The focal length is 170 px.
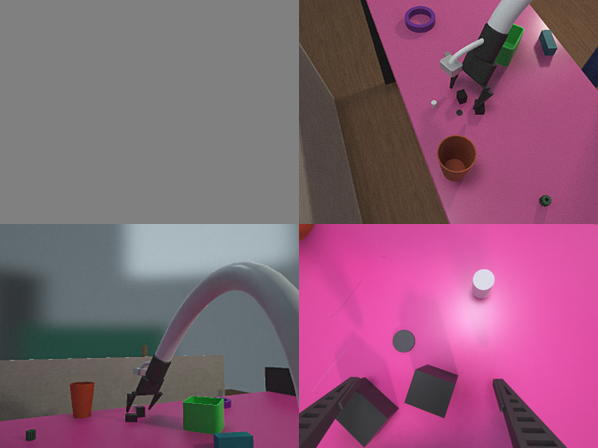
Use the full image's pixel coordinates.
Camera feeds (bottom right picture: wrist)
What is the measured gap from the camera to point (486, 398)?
130 millimetres

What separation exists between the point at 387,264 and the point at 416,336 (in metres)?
0.066

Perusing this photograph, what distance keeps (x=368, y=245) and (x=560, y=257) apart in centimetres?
15.6

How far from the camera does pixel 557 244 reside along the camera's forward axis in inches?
5.19

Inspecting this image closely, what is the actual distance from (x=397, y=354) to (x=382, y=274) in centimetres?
6.9

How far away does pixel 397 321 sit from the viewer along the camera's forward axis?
141 millimetres

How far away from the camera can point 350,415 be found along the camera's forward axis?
11.8 centimetres

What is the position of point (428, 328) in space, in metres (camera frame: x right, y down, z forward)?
(-0.016, -0.006, 0.138)

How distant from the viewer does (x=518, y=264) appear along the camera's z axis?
13.4 centimetres

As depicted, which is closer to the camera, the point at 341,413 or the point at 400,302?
the point at 341,413

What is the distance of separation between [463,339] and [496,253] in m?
0.073

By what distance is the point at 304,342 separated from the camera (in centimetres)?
14.9

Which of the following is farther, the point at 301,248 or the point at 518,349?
the point at 301,248

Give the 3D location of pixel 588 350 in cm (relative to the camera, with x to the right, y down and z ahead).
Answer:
(10.1, 1.1, 12.4)

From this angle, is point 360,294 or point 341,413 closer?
point 341,413

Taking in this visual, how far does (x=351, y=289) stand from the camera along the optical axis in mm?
147

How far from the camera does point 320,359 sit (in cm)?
14.6
